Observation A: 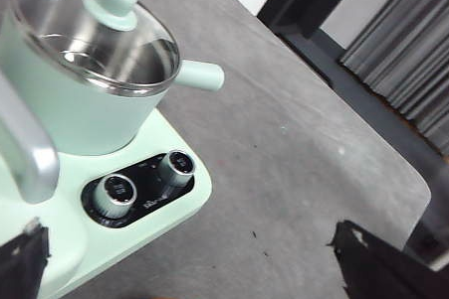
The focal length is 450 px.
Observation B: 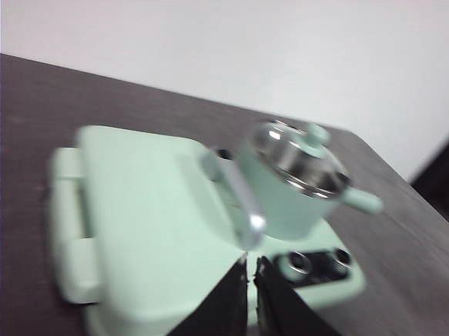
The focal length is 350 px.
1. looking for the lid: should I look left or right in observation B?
right
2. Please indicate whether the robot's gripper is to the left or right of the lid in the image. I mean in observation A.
right
